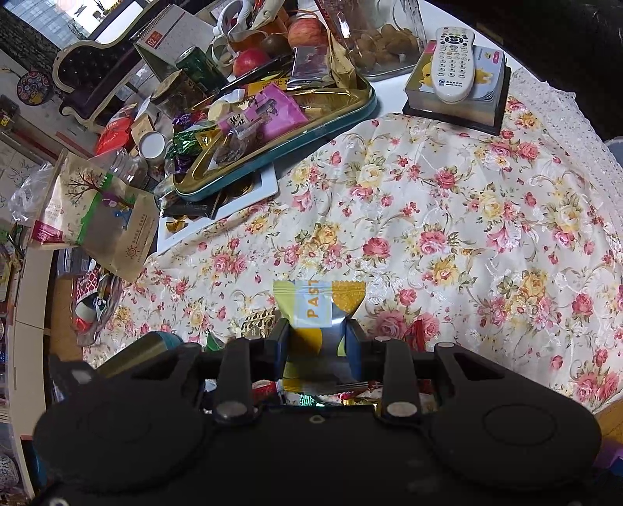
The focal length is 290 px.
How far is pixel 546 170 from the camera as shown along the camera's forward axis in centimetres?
22.6

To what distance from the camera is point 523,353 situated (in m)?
0.194

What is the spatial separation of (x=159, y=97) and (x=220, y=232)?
29.1 cm

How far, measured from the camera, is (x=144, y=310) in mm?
401

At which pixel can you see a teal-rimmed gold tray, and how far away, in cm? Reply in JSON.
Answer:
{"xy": [350, 113], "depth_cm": 32.3}

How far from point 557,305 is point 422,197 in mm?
172

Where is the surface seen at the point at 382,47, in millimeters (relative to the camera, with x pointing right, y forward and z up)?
(90, 326, 294)

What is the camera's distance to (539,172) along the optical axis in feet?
0.762

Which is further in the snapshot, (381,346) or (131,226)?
(131,226)

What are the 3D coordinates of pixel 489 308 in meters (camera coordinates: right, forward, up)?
(0.147, 0.218, -0.045)

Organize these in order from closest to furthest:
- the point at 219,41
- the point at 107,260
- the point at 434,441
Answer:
the point at 434,441 < the point at 107,260 < the point at 219,41

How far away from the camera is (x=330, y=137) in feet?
1.157

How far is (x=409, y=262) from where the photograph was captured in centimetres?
26.6

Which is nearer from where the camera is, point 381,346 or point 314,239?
point 381,346

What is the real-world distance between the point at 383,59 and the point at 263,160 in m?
0.229

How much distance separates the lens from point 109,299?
41.5 cm

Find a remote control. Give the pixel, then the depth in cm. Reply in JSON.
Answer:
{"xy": [453, 62], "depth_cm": 24.8}

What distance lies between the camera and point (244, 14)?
18.43 inches

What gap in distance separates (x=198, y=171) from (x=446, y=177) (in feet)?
0.989
